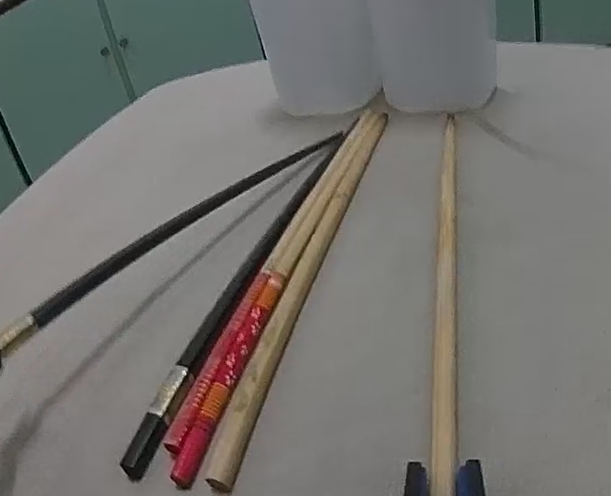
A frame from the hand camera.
what depth is pixel <226, 472> at
Roughly 136 millimetres.
Which one is closer up, pixel <229, 141> or pixel <180, 488>?
Pixel <180, 488>.
As seen in the photo, which lies farther from the camera: pixel <212, 271> or pixel <140, 165>?
Pixel <140, 165>.
Tell me: pixel <477, 175> or pixel <37, 43>, which is nearer the camera?
Pixel <477, 175>.
